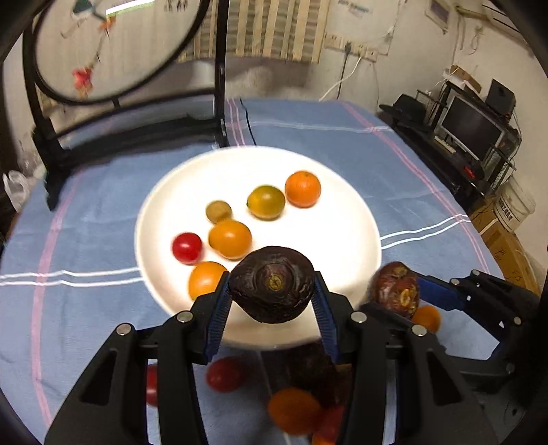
Operator: From this vantage point, how far off is pixel <279, 64>?
(A) 48.4 inches (B) 31.1 inches
Robot: (B) 31.1 inches
Operator: How far does pixel <252, 265> sit from pixel <202, 344>?
(A) 2.0 inches (B) 3.3 inches
Robot: (A) 2.0 inches
Operator: please estimate depth for pixel <252, 265>
(A) 8.4 inches (B) 4.3 inches
Robot: (B) 4.3 inches
Operator: Let me know the depth of pixel <431, 280>.
(A) 4.3 inches (B) 1.2 inches (C) 1.8 inches (D) 2.8 inches
Robot: (A) 4.3 inches
Operator: How far is pixel <202, 344> from me, looking through this camera?
(A) 2.6 inches (B) 1.4 inches
Robot: (A) 2.6 inches
Operator: Give me the difference in range between pixel <286, 140> and pixel <289, 358>, the first being farther.
(A) 4.7 inches (B) 8.8 inches (C) 30.3 inches (D) 16.3 inches
Robot: (B) 8.8 inches
